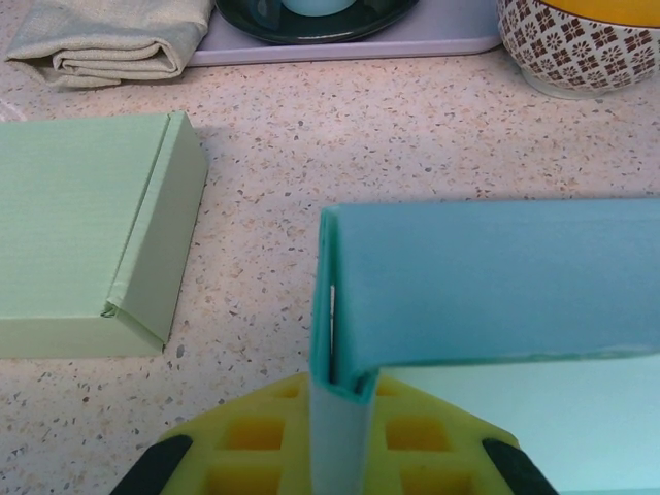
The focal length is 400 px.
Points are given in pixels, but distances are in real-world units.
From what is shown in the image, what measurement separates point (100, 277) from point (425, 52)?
223 millimetres

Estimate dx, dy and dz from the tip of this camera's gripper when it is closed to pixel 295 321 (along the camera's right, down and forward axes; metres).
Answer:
(-0.016, -0.002, 0.079)

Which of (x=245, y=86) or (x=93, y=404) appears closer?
(x=93, y=404)

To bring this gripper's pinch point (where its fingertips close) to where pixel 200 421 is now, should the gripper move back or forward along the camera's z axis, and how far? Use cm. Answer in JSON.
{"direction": "back", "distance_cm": 2.6}

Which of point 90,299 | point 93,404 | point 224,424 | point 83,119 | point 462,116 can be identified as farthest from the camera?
point 462,116

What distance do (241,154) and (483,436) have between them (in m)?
0.198

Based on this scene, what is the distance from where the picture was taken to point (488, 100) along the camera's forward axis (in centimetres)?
23.2

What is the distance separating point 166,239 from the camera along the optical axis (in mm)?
170

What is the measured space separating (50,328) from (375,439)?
0.138 metres

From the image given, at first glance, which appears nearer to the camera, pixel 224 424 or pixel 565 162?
pixel 224 424

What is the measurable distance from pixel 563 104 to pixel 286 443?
0.242m

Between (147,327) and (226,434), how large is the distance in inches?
4.14

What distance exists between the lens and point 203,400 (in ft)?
0.521

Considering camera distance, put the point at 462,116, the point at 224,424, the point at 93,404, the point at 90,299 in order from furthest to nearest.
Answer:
the point at 462,116 > the point at 93,404 > the point at 90,299 > the point at 224,424

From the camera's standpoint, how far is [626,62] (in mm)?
177

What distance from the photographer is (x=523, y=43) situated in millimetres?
197

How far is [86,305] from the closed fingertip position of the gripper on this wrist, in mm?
99

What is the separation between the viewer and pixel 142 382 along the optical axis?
0.165m

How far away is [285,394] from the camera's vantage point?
3.05 inches

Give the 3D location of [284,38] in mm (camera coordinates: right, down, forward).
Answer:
(-29, -132, 254)

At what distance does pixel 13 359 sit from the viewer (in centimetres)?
17.5

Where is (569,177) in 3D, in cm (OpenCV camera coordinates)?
(12.0, -3.5, 19.9)

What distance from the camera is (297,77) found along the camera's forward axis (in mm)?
257

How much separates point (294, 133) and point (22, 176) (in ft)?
0.436

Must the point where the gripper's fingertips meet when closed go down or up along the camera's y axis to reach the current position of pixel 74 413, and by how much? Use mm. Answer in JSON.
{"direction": "down", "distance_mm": 33}

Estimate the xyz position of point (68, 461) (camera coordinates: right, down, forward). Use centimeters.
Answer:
(-9.9, 8.2, 15.1)

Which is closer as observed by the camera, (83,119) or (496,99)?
(83,119)
